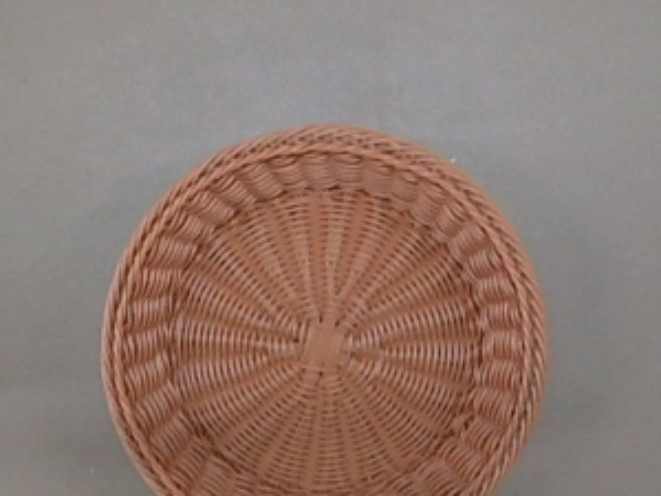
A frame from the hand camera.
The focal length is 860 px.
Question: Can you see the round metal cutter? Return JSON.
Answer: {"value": false}

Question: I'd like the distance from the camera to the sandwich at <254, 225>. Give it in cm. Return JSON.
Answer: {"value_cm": null}

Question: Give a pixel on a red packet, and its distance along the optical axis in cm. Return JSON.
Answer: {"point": null, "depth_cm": null}

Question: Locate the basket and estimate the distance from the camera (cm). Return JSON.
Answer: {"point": [324, 344], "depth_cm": 59.8}

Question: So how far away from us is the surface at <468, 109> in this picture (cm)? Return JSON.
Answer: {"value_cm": 61.3}

